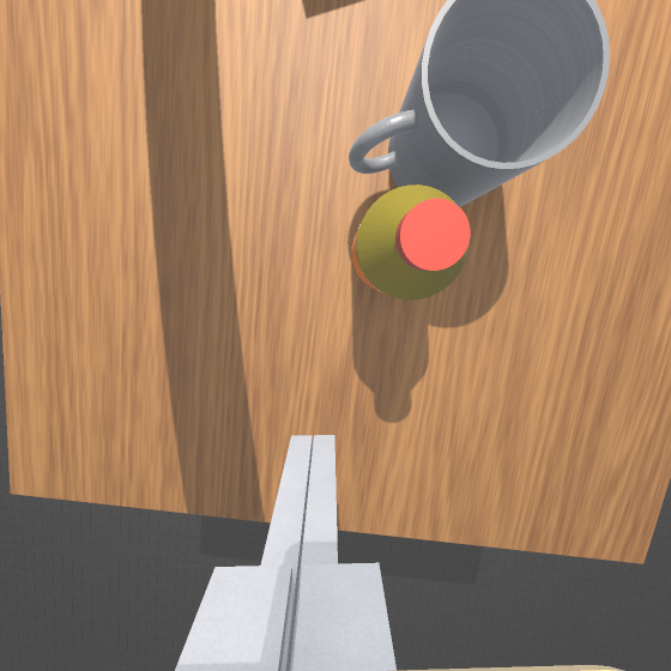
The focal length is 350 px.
nearer to lens (the bottle at (416,241) / the surface at (325,325)): The bottle at (416,241).
the mug at (493,95) camera range: 25.3 cm.
depth reading for the surface at (179,291): 30.1 cm.
the mug at (493,95) ↔ the bottle at (416,241) distance: 18.7 cm.
the surface at (35,94) depth estimate: 27.5 cm.
the surface at (23,634) depth (from camera): 138.3 cm.
camera depth of the surface at (16,578): 133.8 cm.
